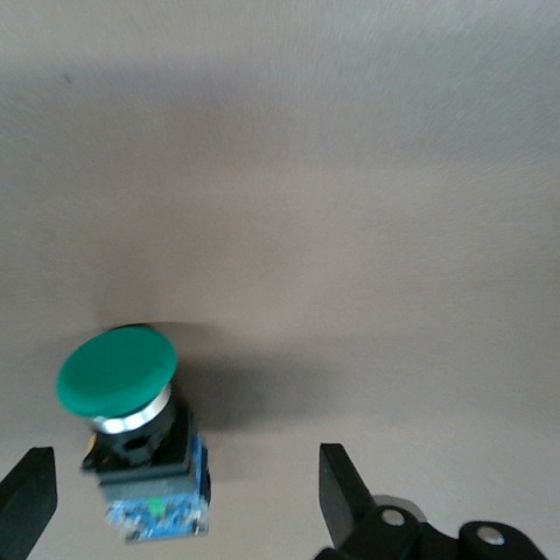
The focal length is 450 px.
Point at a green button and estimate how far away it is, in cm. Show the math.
Pixel: (119, 370)
Edges: (60, 401), (171, 345)
Size in the image = √((171 − 60)² + (401 − 345)²) = 124 px
Actual size ≈ 3.9 cm
Depth = focal length × actual size ÷ size in the image = 450 × 3.9 ÷ 124 = 14.2 cm
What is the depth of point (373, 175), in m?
0.14
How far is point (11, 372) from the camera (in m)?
0.17
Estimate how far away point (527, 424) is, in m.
0.18
